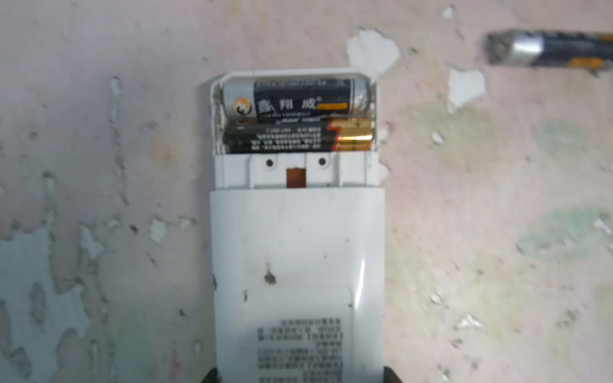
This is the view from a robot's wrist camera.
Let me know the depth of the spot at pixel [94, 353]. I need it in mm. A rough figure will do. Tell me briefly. It's 89 millimetres away.
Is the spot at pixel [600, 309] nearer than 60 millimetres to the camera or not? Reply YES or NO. NO
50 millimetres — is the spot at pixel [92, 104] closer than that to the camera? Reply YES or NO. NO
